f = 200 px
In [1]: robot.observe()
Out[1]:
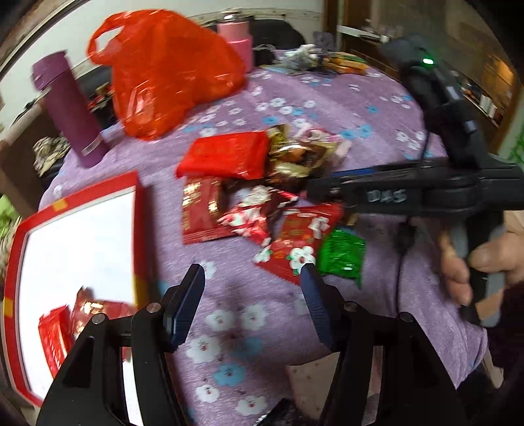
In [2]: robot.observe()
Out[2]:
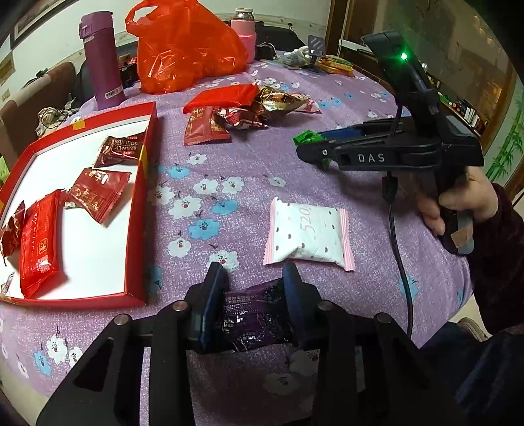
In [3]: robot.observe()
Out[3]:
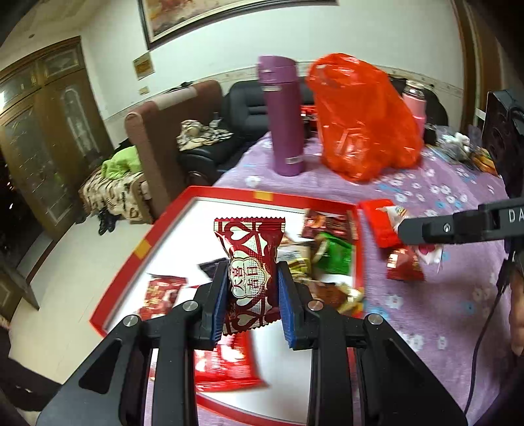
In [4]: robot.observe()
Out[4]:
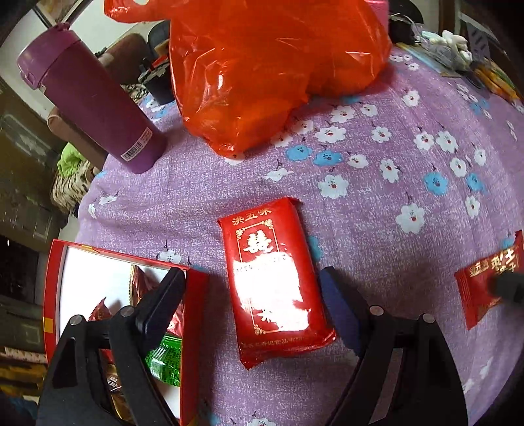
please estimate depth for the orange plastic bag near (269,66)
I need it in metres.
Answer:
0.123
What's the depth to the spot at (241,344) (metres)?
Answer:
0.102
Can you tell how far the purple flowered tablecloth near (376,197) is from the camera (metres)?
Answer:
0.124
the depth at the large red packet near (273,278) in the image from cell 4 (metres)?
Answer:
0.111
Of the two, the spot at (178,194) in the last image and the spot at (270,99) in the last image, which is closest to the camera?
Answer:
spot at (270,99) in the last image
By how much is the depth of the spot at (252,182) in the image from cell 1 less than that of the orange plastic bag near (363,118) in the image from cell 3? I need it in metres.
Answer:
0.092
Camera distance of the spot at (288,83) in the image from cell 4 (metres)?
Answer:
0.138
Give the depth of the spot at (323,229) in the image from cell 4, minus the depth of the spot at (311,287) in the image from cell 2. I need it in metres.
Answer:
0.036
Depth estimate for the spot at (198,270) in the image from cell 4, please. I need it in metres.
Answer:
0.144
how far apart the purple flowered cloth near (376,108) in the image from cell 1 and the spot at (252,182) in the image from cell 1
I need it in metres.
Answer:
0.312
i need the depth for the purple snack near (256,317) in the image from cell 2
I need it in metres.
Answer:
0.093
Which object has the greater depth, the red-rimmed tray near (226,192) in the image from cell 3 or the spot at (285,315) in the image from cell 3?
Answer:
red-rimmed tray near (226,192) in the image from cell 3
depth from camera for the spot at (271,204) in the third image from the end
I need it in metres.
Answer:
0.160
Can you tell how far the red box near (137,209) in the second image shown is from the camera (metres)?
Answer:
0.131
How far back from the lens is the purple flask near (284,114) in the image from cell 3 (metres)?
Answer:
0.302
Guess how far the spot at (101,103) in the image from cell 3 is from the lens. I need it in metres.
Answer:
2.027
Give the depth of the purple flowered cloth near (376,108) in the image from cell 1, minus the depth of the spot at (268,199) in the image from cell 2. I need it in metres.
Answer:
0.130
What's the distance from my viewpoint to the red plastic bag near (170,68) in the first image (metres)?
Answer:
0.230
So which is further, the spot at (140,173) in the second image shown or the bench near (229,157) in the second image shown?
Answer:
bench near (229,157) in the second image shown
